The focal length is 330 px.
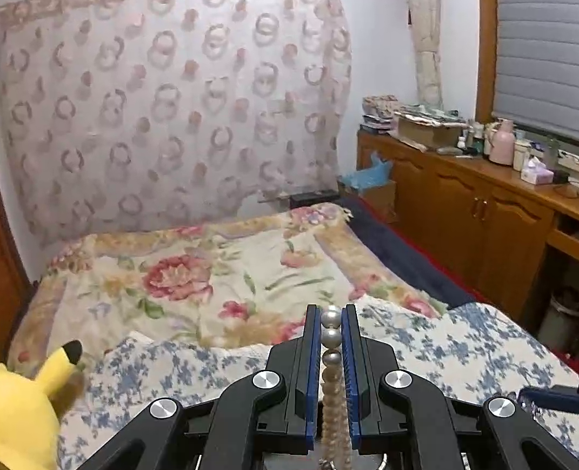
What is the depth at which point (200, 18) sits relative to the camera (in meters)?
1.621

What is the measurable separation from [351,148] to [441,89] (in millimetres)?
780

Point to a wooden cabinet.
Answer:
(494, 199)

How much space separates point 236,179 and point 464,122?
147.8 cm

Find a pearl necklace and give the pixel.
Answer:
[333,416]

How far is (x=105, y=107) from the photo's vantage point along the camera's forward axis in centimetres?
164.2

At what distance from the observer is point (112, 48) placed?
4.962ft

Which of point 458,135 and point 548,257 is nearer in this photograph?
point 548,257

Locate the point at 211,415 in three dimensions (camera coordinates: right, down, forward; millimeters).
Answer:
(-20, 44, 72)

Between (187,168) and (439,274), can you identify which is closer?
(439,274)

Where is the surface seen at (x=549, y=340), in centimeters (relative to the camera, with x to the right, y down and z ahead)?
(130.9, 55.7, 125.4)

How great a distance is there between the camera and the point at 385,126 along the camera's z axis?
6.788ft

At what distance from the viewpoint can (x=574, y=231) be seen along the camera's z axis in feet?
3.244

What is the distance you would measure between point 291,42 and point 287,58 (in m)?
0.106

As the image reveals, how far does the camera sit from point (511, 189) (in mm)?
1216

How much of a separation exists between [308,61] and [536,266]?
69.77 inches

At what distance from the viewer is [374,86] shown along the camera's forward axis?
7.157ft

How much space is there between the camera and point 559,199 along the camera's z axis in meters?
1.023

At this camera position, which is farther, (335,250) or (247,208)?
(247,208)
